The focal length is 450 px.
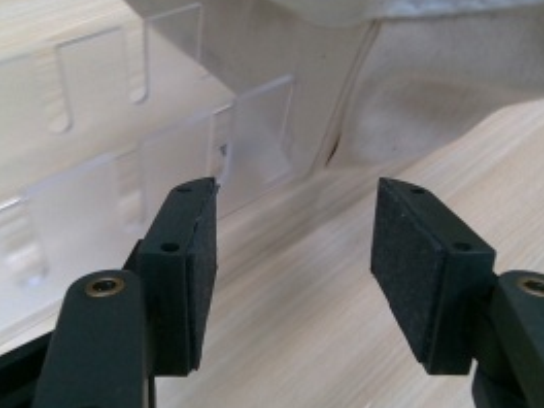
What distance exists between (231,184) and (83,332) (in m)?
0.137

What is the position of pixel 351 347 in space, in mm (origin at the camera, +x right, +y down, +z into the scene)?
(32, 58, 180)

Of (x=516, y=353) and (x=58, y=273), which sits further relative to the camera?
(x=58, y=273)

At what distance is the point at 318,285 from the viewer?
196 millimetres

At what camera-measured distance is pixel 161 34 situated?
19.8 cm

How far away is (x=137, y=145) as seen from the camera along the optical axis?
0.145 metres

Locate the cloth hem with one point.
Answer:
[468,62]

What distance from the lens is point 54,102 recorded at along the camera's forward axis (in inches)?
7.79

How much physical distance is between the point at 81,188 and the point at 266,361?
0.309 ft

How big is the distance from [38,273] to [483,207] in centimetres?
21.0

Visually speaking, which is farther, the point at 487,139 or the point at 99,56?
the point at 487,139

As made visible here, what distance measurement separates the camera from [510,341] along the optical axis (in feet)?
0.221

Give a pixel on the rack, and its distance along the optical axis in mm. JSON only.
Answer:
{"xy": [38, 207], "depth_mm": 133}

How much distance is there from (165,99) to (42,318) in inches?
4.61

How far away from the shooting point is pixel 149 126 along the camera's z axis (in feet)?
0.759

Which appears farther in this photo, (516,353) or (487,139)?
(487,139)

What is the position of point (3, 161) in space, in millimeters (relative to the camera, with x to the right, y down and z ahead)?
(-114, -18, 187)

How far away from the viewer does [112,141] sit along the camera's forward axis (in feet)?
0.724

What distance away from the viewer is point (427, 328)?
3.30 inches
